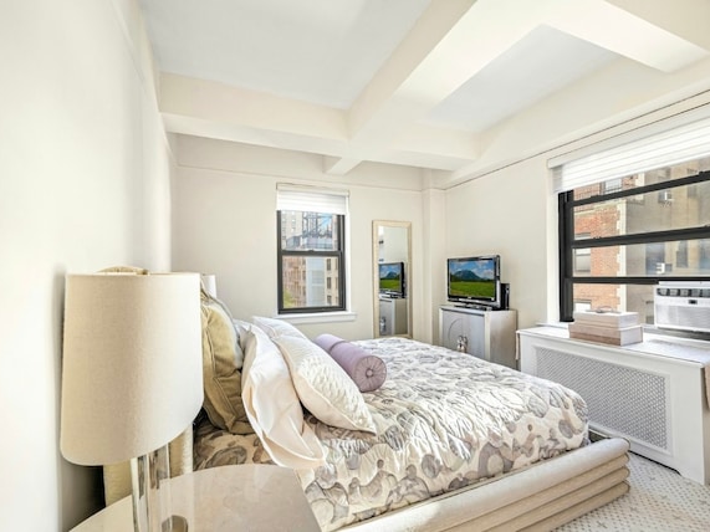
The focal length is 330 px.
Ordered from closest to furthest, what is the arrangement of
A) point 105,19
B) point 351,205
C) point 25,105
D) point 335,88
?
point 25,105 → point 105,19 → point 335,88 → point 351,205

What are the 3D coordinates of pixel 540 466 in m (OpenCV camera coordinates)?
(0.84, 0.91, 1.50)

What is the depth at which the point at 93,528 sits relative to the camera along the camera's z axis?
2.53 ft

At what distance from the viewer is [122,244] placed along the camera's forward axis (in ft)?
4.39

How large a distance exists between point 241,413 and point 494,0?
205 cm

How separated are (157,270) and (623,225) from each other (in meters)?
3.55

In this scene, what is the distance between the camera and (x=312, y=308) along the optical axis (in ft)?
12.9

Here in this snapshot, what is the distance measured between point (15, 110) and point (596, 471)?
248cm

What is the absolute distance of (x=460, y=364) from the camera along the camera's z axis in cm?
224

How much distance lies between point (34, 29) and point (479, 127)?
3475 millimetres

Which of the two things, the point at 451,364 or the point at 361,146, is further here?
the point at 361,146

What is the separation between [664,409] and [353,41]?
2.96m

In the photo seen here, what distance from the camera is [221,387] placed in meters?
1.30

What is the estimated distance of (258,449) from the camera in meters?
1.22

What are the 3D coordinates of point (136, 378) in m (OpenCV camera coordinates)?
(-0.41, 0.21, 0.61)

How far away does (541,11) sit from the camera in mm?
1517

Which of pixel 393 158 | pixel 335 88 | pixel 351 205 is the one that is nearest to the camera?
pixel 335 88

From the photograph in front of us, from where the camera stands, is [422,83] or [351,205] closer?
[422,83]

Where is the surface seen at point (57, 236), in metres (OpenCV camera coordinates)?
(-0.71, -0.07, 0.79)

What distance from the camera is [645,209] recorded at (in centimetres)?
257

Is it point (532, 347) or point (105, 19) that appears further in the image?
point (532, 347)

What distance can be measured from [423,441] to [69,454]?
3.86ft

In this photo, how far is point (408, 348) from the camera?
2.68 metres
